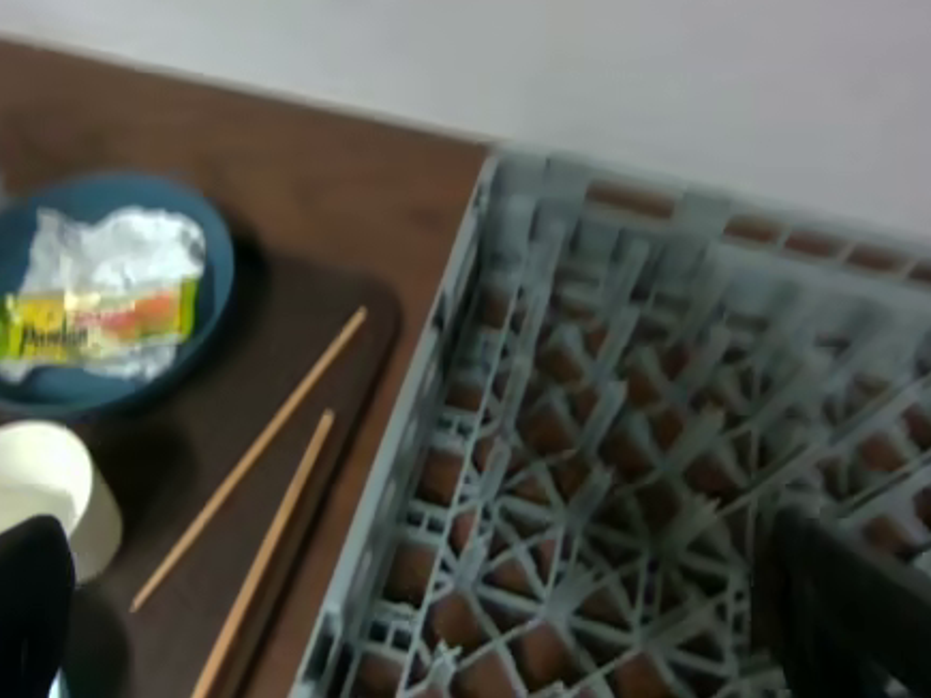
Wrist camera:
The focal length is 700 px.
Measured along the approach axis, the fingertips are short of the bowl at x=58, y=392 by 33.2 centimetres.
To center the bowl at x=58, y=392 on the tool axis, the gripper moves 23.5 centimetres to the left and 17.0 centimetres down.
